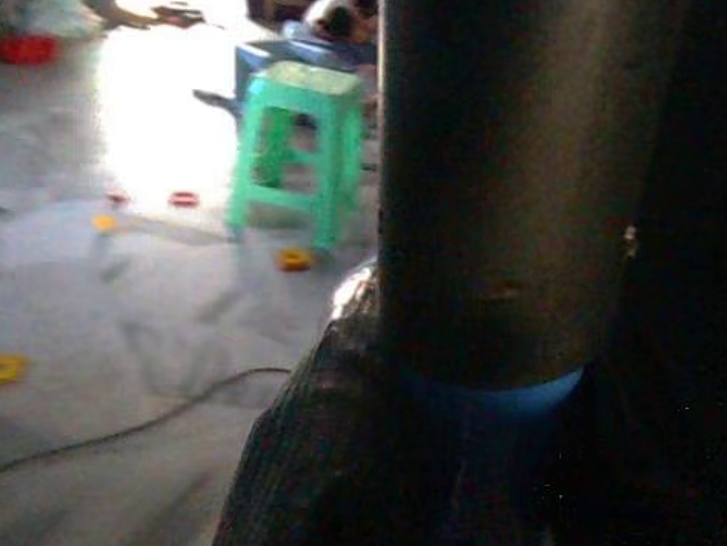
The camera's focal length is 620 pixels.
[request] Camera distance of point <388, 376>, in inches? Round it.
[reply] Around 3 inches
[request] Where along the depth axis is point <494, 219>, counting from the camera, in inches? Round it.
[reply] Around 2 inches
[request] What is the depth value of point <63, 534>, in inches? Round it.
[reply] Around 37 inches
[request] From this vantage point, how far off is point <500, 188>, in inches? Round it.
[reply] Around 2 inches
